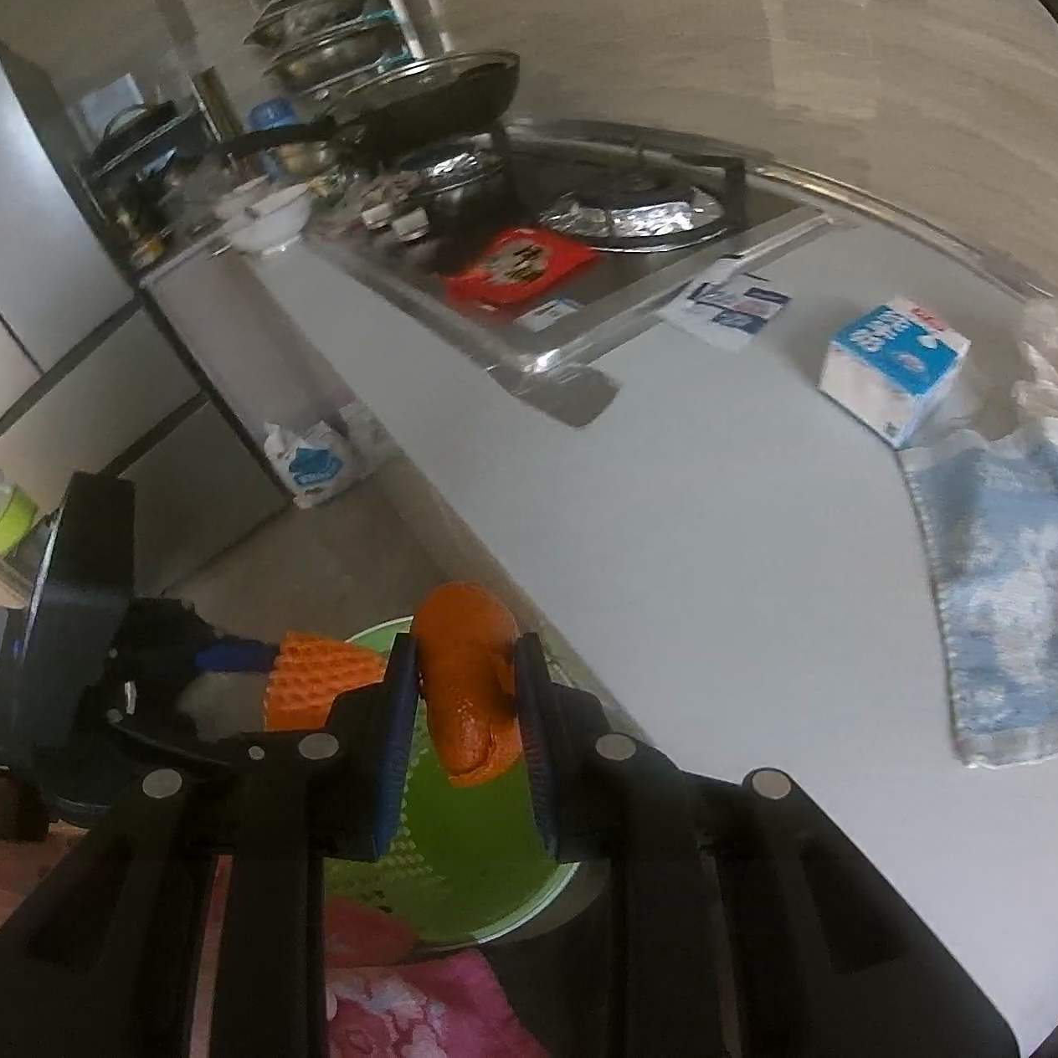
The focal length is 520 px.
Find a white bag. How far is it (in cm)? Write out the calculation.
Location: (312, 464)
Endpoints: (277, 474), (344, 437)
Apparent span = √((344 − 277)² + (474 − 437)²) = 77 px
True span ≈ 23.1 cm
Distance from the camera = focal length × true span / apparent span = 520 × 23.1 / 77 = 156.0 cm
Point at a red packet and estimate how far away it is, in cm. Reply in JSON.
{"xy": [517, 263], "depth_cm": 38.4}
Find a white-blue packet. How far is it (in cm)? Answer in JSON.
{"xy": [735, 300], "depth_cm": 31.8}
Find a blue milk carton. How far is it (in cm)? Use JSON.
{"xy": [894, 363], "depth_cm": 19.8}
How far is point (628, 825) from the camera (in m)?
0.06
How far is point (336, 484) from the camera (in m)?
1.55
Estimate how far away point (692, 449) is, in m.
0.26
